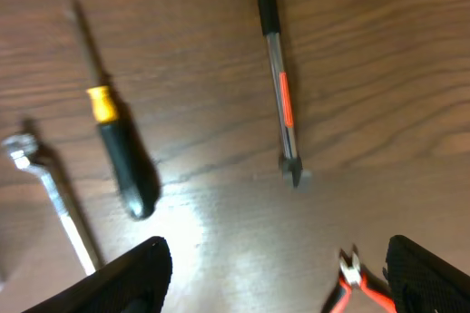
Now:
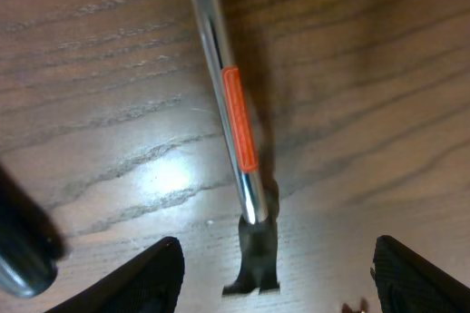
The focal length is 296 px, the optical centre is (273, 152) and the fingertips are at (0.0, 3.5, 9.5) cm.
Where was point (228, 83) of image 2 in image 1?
[282, 79]
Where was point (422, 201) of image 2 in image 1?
[387, 166]
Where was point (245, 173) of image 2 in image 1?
[286, 127]
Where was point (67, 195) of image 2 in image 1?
[169, 154]
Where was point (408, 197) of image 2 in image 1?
[378, 163]
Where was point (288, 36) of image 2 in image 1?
[308, 62]
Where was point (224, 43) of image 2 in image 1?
[281, 59]
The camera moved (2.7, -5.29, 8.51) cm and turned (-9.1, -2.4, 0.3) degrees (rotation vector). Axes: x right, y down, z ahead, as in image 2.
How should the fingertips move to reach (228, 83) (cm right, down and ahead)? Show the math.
Match in image 1: (282, 79)
Lens distortion: small
Corrected for the turn = (282, 79) rotated by (9.1, 2.4, -0.3) degrees = (295, 26)
Shift in x = 295 - 228 = 67 px
Pixels from centre = 295 - 273 = 22 px
Depth = (focal length * move right - pixels from centre * move ahead) / shift = (296 * 2.7 - 22 * 8.51) / 67 = (799.2 - 187.22) / 67 = 611.98 / 67 = 9.1 cm
Right of the camera = (x - centre x) * depth / focal length = (228 - 273) * 9.1 / 296 = -1.4 cm
Down from the camera = (y - centre y) * depth / focal length = (83 - 152) * 9.1 / 296 = -2.1 cm
Offset = (right, down, depth) - fingertips = (-1.4, -2.1, 9.1) - (0.0, 3.5, 9.5) = (-1.4, -5.6, -0.4) cm
Would the fingertips close on that exact spot? no
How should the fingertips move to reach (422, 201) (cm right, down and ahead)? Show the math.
Match in image 1: (387, 166)
Lens distortion: small
Corrected for the turn = (387, 166) rotated by (9.1, 2.4, -0.3) degrees = (402, 118)
Shift in y = 118 - 201 = -83 px
Pixels from centre = 118 - 152 = -34 px
Depth = (focal length * move down - pixels from centre * move ahead) / shift = (296 * (-5.29) - (-34) * 8.51) / (-83) = (-1565.84 - (-289.34)) / (-83) = -1276.5 / (-83) = 15.4 cm
Right of the camera = (x - centre x) * depth / focal length = (422 - 273) * 15.4 / 296 = 7.8 cm
Down from the camera = (y - centre y) * depth / focal length = (201 - 152) * 15.4 / 296 = 2.5 cm
Offset = (right, down, depth) - fingertips = (7.8, 2.5, 15.4) - (0.0, 3.5, 9.5) = (7.8, -1.0, 5.9) cm
Would the fingertips close on that exact spot? no
